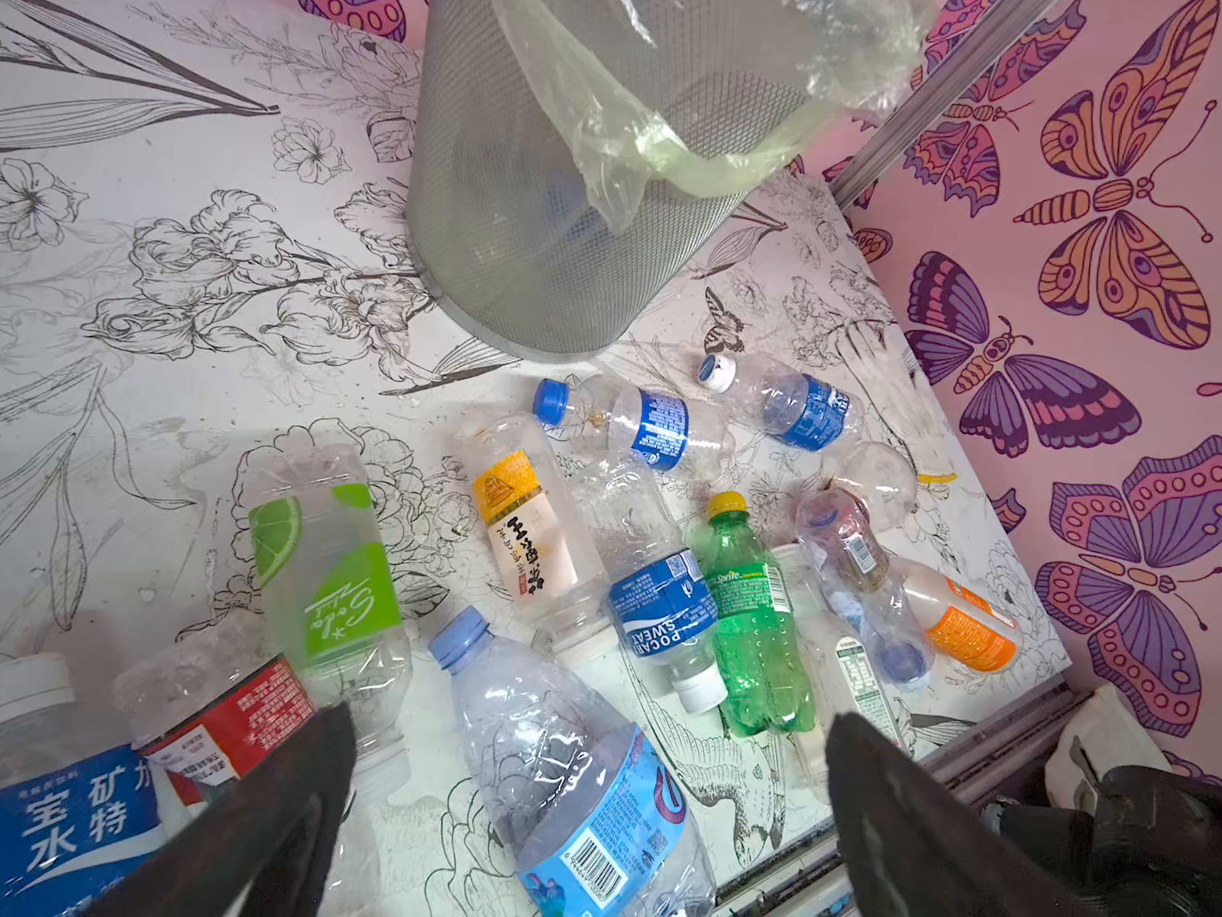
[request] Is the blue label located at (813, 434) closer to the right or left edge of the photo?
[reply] Right
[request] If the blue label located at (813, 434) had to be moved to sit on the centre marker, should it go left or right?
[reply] Left
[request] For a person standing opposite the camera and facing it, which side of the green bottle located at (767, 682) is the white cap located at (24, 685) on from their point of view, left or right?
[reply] Right
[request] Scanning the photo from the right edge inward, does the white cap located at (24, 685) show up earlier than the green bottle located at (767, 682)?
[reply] No
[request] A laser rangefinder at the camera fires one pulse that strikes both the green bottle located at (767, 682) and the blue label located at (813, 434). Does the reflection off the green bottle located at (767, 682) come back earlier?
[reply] Yes
